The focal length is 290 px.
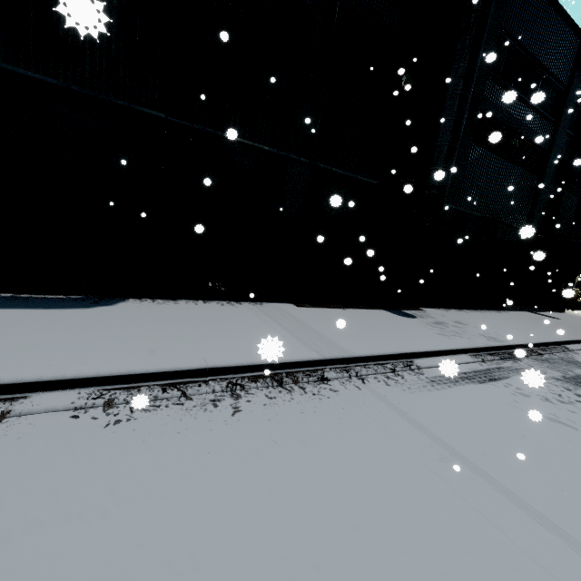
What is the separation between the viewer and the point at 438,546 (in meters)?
2.75

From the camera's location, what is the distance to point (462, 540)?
284 cm

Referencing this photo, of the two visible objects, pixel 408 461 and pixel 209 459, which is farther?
pixel 408 461

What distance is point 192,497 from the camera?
9.25 feet

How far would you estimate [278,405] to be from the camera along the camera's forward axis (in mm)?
4590

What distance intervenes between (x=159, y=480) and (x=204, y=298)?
6.79 metres

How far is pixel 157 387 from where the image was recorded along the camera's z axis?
4.42 meters

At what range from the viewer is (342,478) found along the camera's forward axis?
11.0ft

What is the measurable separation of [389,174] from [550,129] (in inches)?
474

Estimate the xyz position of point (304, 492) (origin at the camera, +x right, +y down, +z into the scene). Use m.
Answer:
(0.15, 2.15, 3.09)

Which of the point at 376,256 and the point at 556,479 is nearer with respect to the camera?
the point at 556,479

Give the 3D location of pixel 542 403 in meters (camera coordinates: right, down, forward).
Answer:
(5.41, 2.43, 6.23)

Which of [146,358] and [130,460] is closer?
[130,460]

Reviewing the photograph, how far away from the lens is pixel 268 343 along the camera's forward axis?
1631mm

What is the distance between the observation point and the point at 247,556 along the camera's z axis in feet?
7.88

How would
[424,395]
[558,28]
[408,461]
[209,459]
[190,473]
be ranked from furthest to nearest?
[558,28] → [424,395] → [408,461] → [209,459] → [190,473]

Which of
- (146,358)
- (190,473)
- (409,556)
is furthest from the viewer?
(146,358)

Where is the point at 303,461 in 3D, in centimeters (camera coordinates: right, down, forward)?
(16, 207, 351)

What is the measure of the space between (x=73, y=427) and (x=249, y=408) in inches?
85.3

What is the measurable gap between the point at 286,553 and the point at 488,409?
4.92 meters

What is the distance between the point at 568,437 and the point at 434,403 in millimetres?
2202

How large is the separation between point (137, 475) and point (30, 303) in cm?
573

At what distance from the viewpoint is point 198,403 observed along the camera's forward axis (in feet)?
14.1
